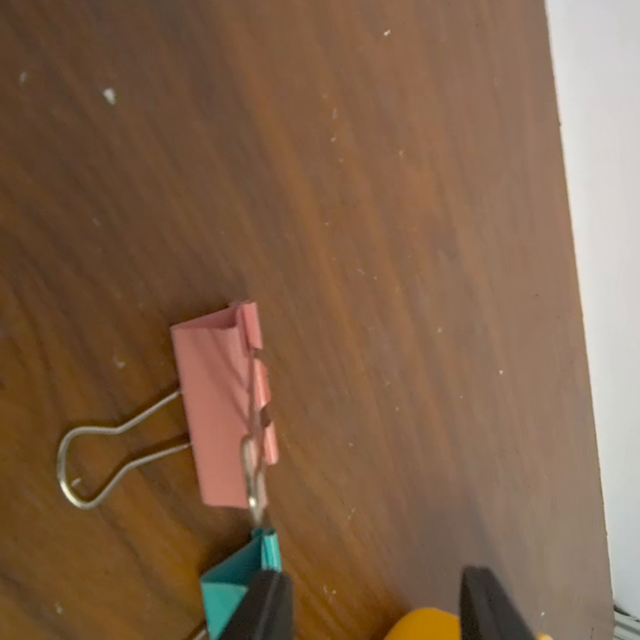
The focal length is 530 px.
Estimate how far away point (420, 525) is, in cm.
27.2
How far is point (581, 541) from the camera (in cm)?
57.4
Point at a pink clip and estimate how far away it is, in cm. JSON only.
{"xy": [215, 342], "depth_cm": 14.6}
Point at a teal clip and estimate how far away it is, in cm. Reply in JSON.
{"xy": [225, 580], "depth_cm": 16.2}
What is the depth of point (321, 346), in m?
0.199
